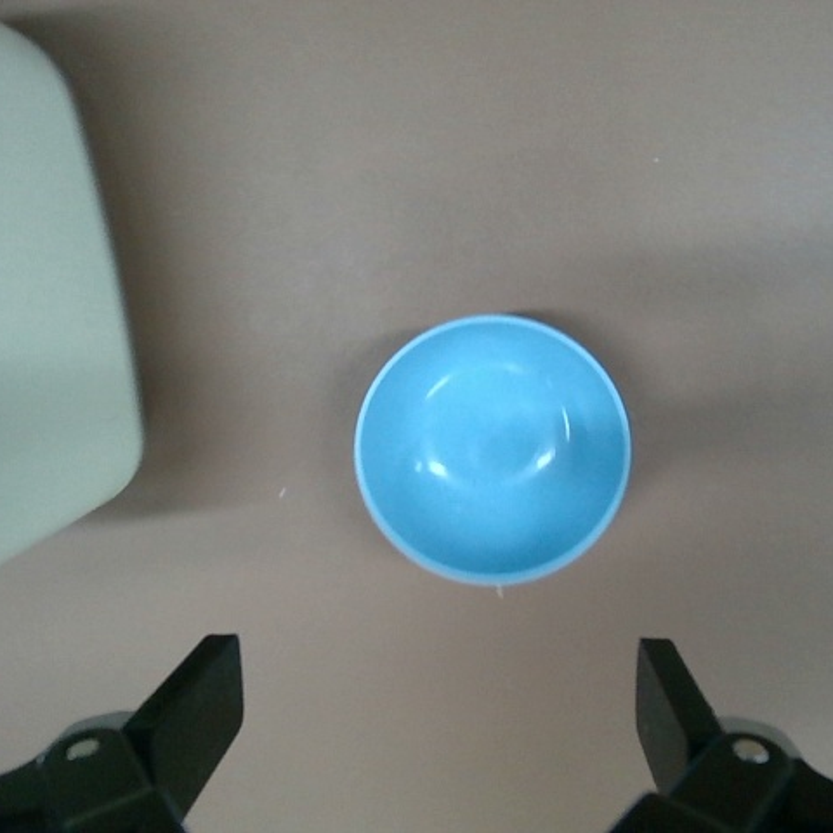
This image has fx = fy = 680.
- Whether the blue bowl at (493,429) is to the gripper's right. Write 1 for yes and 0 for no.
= 1
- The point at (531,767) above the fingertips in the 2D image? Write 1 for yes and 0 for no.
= 0
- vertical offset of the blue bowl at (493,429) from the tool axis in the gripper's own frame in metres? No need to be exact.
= up 0.04
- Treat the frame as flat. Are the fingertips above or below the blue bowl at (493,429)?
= below
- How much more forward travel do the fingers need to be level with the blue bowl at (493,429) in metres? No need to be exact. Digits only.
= 0.20
